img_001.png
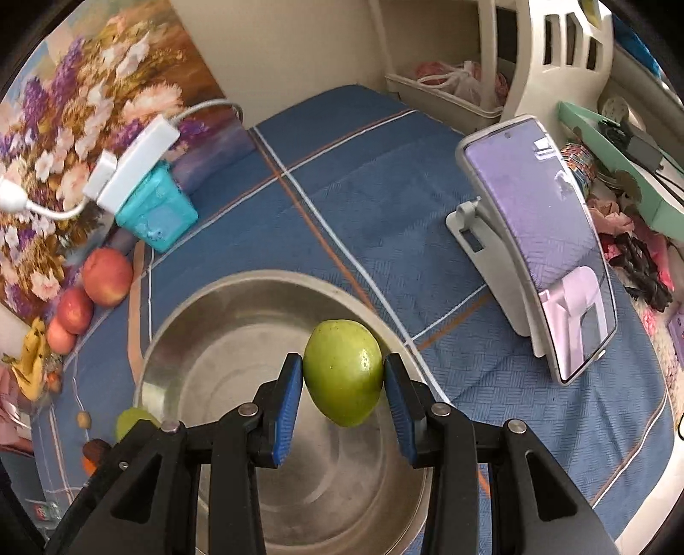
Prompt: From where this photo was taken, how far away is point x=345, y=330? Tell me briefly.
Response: About 0.117 m from the camera.

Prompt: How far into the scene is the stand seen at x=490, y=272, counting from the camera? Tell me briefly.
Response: About 0.164 m from the camera.

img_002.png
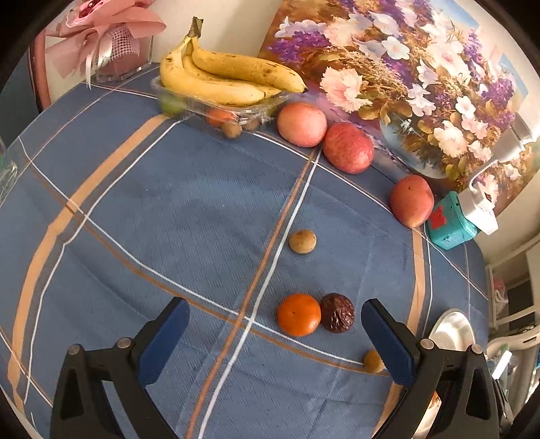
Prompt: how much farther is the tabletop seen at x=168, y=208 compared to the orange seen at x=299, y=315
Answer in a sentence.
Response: The tabletop seen at x=168, y=208 sits 0.031 m further back.

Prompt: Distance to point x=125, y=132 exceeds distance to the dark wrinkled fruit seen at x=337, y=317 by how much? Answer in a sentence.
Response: Point x=125, y=132 sits 0.047 m further back.

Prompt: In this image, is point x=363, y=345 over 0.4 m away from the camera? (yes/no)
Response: No

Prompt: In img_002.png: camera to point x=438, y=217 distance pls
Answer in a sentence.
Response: Point x=438, y=217 sits about 0.287 m away.

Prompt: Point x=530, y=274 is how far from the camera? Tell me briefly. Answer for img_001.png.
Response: Estimated at 0.112 m.

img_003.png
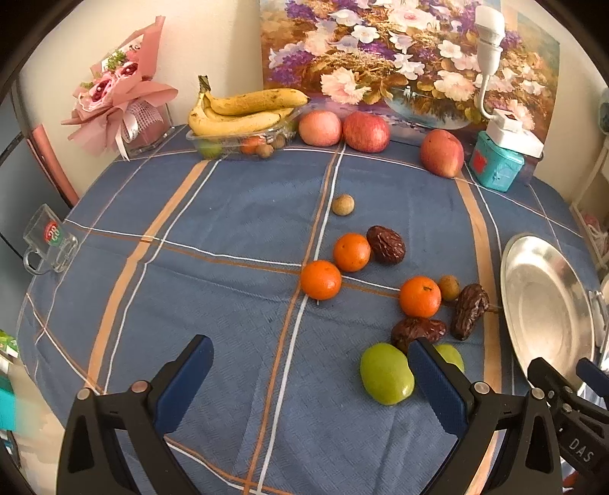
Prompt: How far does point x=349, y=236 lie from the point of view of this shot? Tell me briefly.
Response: 0.217 m.

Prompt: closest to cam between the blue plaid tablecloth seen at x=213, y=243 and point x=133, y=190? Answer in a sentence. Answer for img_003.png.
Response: The blue plaid tablecloth seen at x=213, y=243 is closer.

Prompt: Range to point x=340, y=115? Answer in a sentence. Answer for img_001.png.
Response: It's 0.293 m away.

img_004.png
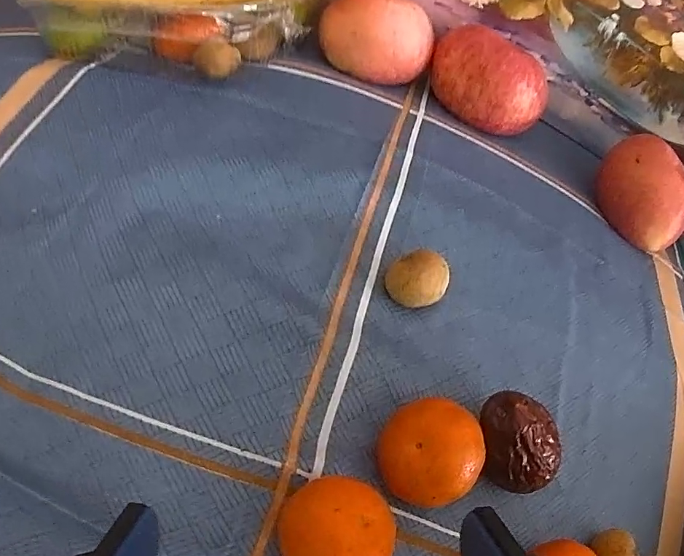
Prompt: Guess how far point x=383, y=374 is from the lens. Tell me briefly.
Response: 0.166 m or so.

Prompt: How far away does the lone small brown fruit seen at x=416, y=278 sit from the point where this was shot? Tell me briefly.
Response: Around 0.178 m.

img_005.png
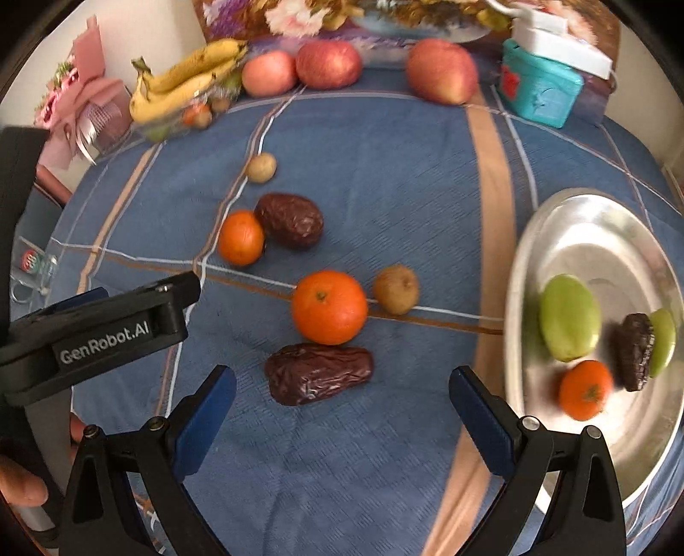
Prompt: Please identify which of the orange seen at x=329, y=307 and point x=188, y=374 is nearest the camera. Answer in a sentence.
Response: The orange seen at x=329, y=307 is closest.

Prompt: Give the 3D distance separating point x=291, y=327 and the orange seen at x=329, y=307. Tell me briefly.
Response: approx 0.041 m

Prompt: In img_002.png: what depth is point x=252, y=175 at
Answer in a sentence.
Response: It's 0.230 m away.

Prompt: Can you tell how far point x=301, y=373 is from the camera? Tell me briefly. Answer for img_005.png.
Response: Roughly 0.117 m.

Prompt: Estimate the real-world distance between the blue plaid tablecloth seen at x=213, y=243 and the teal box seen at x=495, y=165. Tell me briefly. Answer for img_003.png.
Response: Straight line: 0.438 m.

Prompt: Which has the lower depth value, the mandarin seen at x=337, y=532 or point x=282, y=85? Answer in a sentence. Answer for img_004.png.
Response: The mandarin seen at x=337, y=532 is closest.

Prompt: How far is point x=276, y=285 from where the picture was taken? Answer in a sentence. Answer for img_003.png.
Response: It's 0.224 m away.

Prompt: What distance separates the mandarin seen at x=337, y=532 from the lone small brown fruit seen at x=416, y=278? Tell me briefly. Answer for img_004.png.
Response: About 0.103 m apart.

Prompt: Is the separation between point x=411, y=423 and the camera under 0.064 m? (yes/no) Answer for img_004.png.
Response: No

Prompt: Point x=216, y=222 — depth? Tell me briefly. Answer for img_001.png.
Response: About 0.256 m.

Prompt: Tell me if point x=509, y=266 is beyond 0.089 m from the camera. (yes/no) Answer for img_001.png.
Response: Yes

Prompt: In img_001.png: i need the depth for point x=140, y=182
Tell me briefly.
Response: Depth: 0.199 m.

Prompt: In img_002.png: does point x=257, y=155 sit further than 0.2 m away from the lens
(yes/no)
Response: Yes

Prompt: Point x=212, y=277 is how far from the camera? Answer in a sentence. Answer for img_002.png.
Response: Its depth is about 0.172 m.

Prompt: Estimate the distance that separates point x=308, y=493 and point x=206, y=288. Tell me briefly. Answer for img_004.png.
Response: About 0.088 m, straight-line.

